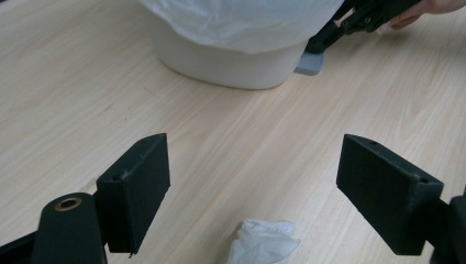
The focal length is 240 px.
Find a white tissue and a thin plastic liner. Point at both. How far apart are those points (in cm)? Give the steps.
White tissue: pixel (264, 245), depth ≈ 18.9 cm
Thin plastic liner: pixel (251, 26), depth ≈ 16.1 cm
Offset across the image ≈ 16.2 cm
Depth offset = 18.9 - 16.1 = 2.8 cm
Straight-line distance = √(offset across the image² + depth offset²) = √(16.2² + 2.8²) = 16.4 cm
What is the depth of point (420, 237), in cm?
6.8
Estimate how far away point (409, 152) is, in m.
0.253
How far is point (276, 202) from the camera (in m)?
0.222
